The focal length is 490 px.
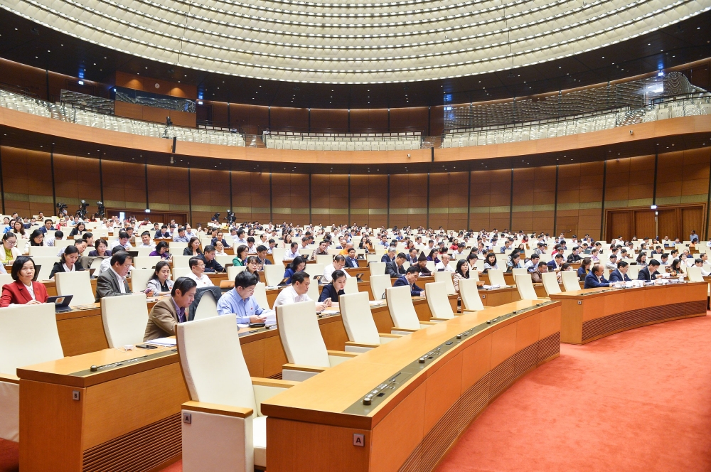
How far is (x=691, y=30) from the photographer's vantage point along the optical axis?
48.5 feet

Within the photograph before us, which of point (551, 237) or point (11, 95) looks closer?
point (11, 95)

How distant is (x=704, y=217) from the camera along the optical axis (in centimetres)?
1745

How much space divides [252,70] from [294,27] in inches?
96.4

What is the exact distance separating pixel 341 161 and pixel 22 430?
62.6 feet

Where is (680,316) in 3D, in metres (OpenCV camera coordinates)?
(5.58, 1.39, 8.41)

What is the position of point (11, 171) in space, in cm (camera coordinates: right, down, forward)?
(-1268, -237, 1806)

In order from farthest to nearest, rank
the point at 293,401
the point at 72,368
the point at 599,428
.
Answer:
the point at 599,428
the point at 72,368
the point at 293,401

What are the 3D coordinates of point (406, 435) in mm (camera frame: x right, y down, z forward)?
(230, 901, 2213)

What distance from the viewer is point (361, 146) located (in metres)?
21.2

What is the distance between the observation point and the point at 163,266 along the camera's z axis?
184 inches

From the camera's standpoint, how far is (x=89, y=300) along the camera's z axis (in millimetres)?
4938

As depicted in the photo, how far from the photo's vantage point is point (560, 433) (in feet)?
11.3

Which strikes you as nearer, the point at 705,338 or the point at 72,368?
the point at 72,368

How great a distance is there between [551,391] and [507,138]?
16.2m

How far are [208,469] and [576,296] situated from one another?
569cm

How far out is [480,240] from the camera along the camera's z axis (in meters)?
15.1

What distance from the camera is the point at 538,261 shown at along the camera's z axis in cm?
945

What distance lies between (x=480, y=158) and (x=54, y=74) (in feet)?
56.3

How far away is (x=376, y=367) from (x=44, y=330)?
6.60ft

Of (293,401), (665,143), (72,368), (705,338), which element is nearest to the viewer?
(293,401)

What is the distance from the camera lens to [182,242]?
35.9 ft

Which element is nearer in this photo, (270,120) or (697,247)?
(697,247)
